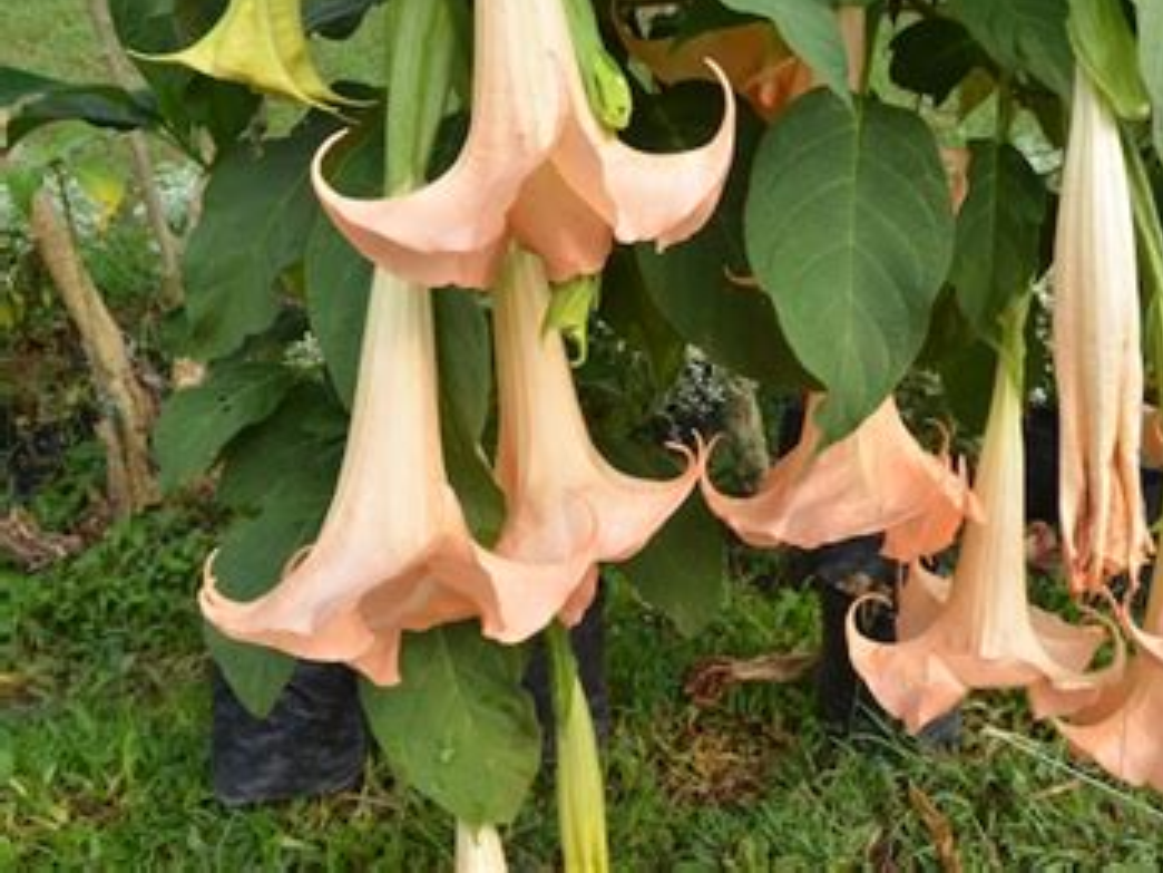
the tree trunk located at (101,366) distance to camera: 3.006 m
